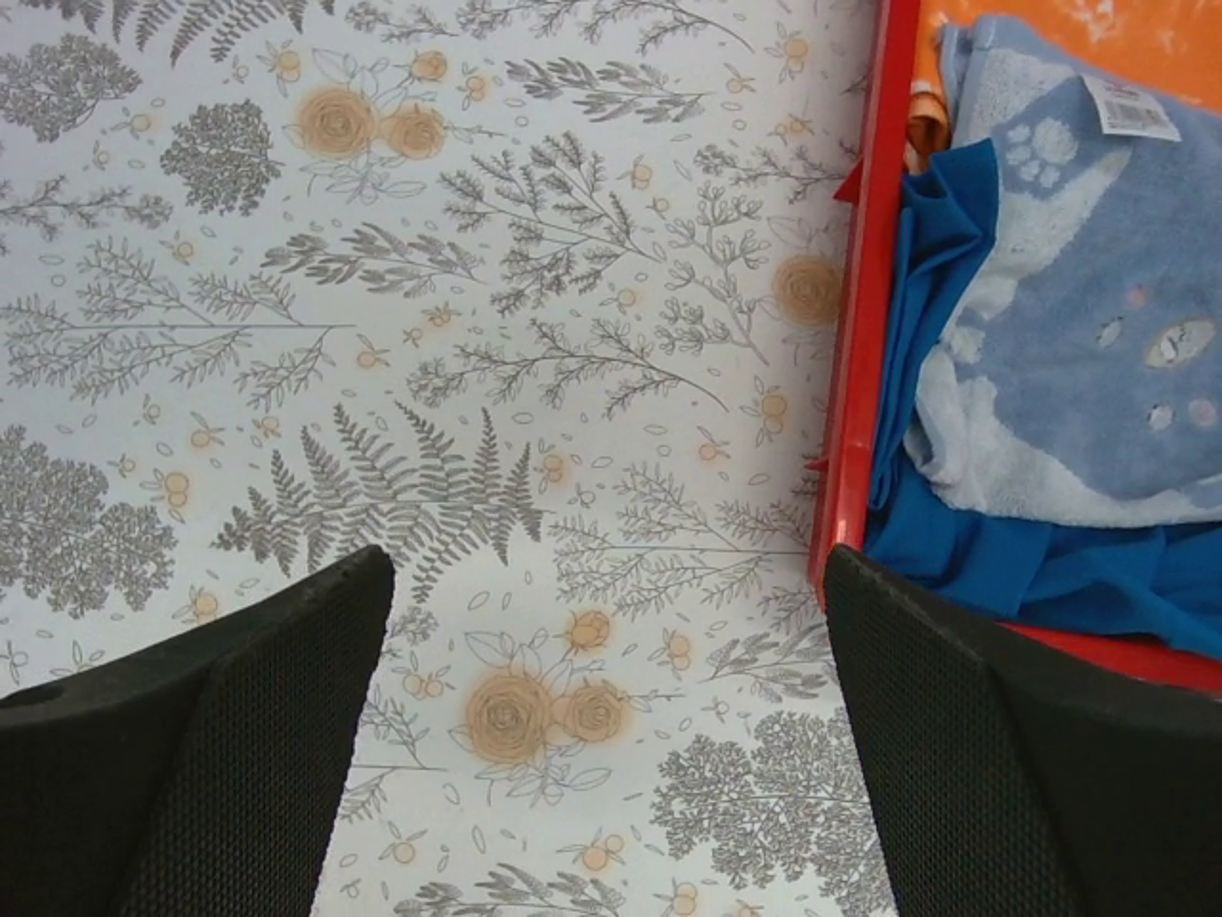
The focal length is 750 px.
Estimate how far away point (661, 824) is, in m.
0.357
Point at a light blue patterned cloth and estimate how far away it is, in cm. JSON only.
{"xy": [1072, 386], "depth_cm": 35.1}
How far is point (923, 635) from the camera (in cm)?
10.0
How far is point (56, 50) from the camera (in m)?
0.381
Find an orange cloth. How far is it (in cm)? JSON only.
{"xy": [1156, 42], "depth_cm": 38.4}
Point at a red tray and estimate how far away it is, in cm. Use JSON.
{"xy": [871, 190], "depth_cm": 32.3}
